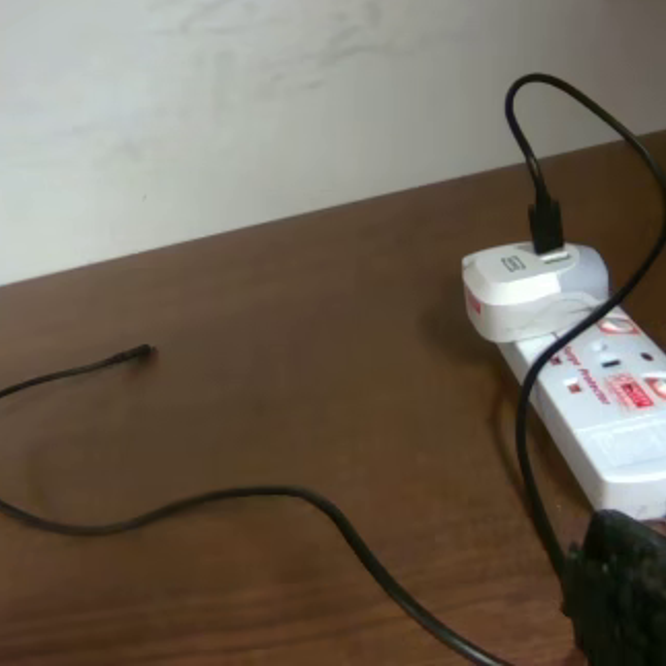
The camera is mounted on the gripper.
The forward distance from the fingertips along the gripper's axis to the white adapter at pixel (533, 293) is 0.24 m.
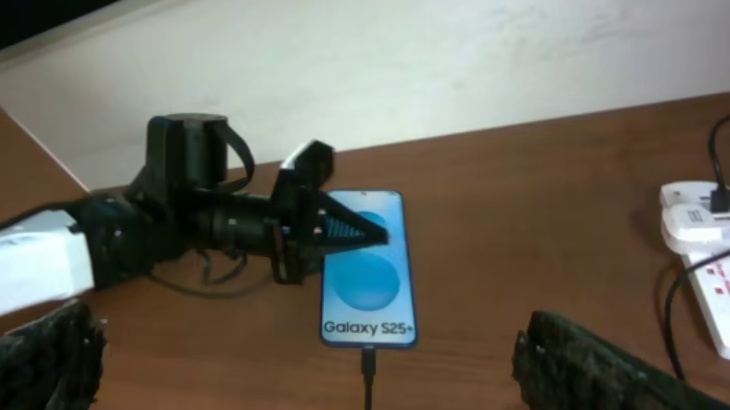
The forward distance from the fingertips along the gripper's axis to the phone at pixel (367, 311) is 0.21 m.
